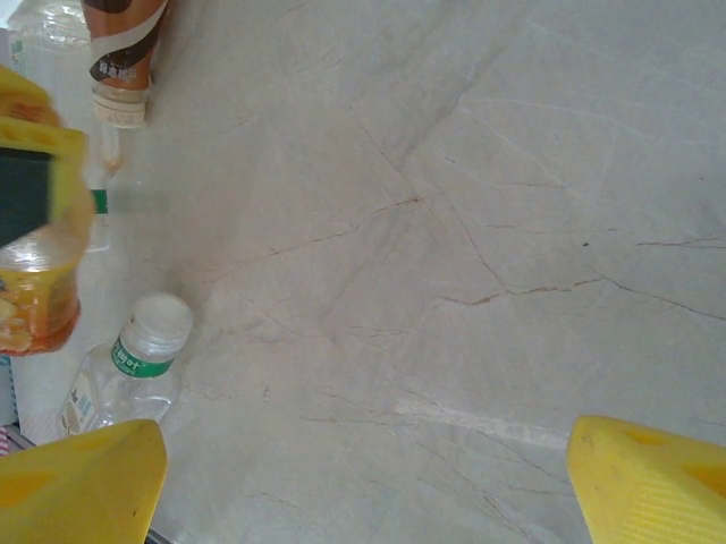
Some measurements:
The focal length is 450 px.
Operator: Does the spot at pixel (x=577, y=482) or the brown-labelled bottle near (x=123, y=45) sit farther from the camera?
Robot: the brown-labelled bottle near (x=123, y=45)
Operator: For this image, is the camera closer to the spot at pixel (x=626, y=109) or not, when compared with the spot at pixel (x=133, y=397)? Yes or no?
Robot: yes
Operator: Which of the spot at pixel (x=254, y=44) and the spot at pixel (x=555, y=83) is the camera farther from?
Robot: the spot at pixel (x=254, y=44)
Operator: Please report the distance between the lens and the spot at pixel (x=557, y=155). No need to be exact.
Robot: roughly 6 inches
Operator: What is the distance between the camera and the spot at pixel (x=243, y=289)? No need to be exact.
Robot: roughly 11 inches
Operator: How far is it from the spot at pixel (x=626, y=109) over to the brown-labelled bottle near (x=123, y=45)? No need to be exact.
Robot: roughly 11 inches
